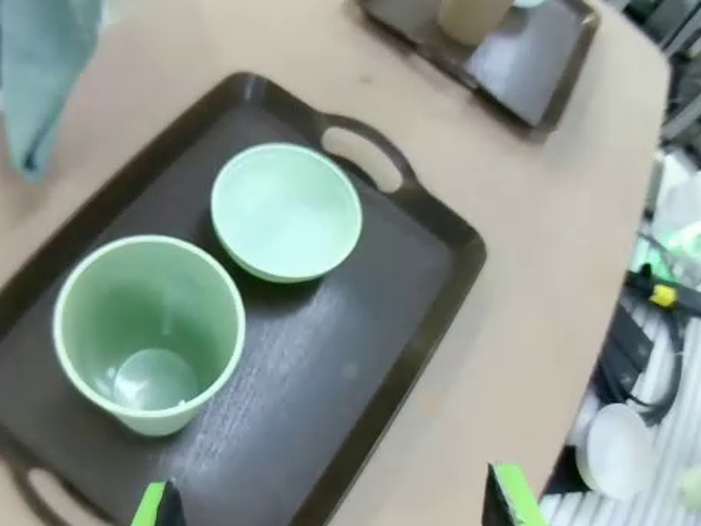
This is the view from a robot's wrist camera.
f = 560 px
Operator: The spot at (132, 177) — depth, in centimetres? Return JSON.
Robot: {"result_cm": 42.5}
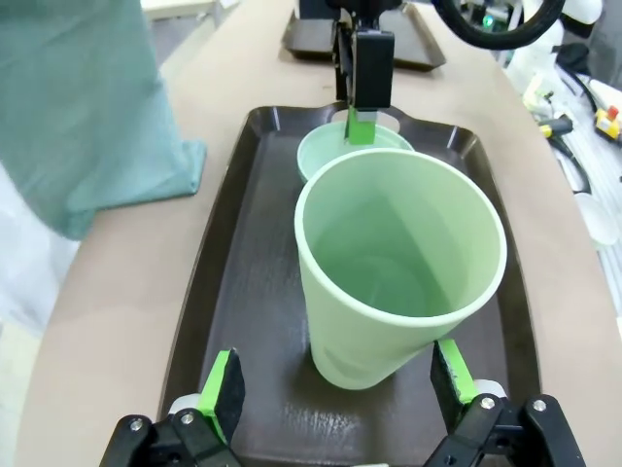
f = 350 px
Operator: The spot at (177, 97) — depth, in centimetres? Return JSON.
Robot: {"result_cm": 47.2}
